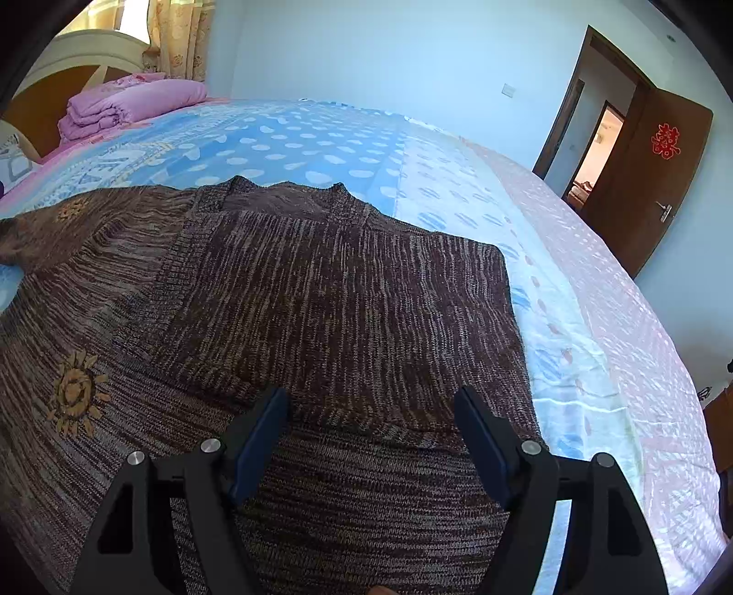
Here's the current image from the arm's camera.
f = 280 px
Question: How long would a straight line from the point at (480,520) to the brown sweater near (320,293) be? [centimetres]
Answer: 14.2 cm.

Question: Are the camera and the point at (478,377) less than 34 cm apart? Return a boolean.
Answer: True

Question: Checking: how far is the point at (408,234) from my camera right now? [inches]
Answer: 8.8 in.

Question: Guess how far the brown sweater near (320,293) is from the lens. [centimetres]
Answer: 15.7 cm.

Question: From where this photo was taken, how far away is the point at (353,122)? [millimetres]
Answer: 619 mm.

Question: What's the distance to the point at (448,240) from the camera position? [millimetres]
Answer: 215 mm.

